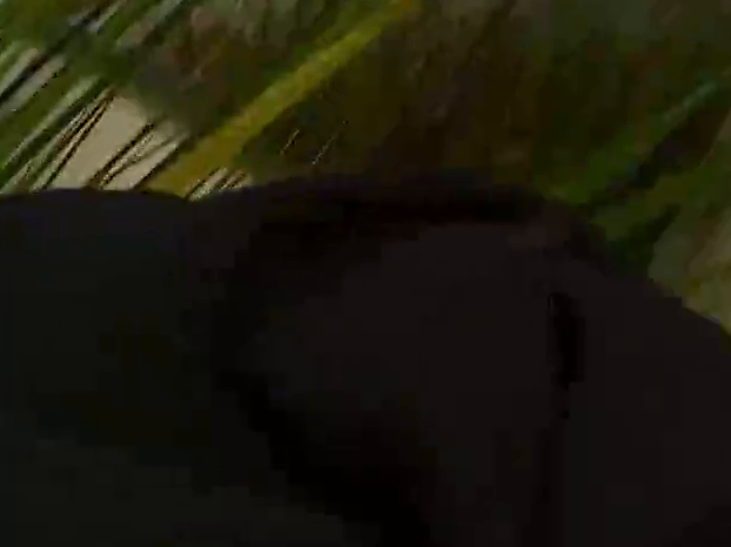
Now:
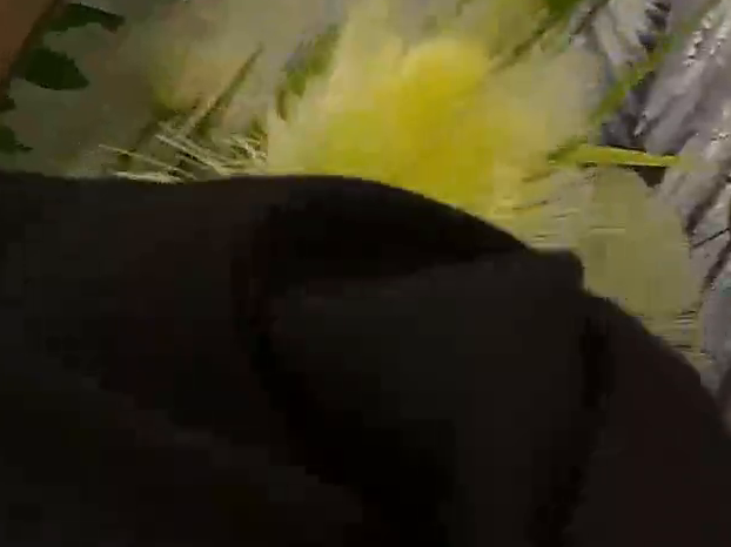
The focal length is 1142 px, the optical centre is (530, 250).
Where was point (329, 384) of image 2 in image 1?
moved
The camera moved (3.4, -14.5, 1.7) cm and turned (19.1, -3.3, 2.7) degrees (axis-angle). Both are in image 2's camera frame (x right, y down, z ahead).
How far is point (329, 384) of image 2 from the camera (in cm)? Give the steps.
Match in image 1: it moved, so can't triangulate
Depth by eye ~ 12.2 cm
